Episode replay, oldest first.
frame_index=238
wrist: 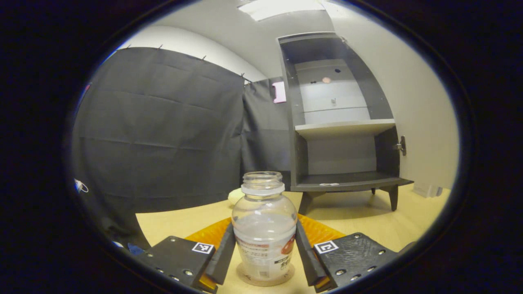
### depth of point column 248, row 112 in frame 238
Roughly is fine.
~129 cm.

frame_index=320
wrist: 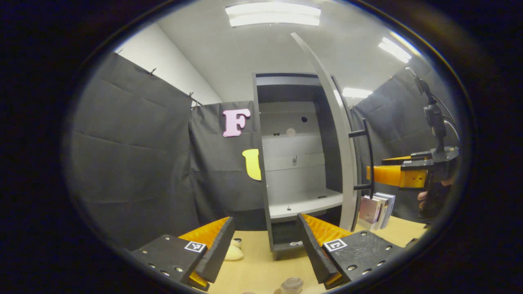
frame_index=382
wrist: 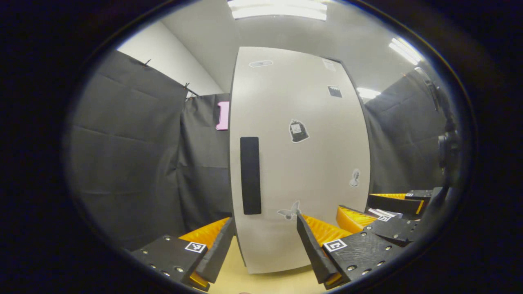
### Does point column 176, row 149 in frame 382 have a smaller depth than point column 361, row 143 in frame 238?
No.

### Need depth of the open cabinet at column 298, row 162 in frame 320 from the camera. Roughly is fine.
~74 cm.

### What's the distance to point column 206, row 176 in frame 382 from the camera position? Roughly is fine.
~91 cm.

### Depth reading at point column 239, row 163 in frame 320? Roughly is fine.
~108 cm.

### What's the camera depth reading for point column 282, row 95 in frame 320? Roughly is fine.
~65 cm.

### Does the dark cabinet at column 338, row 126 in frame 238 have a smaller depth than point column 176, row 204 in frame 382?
Yes.

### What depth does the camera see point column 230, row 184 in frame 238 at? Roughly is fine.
~108 cm.

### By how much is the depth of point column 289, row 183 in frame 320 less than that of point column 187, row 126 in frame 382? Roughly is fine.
29 cm.

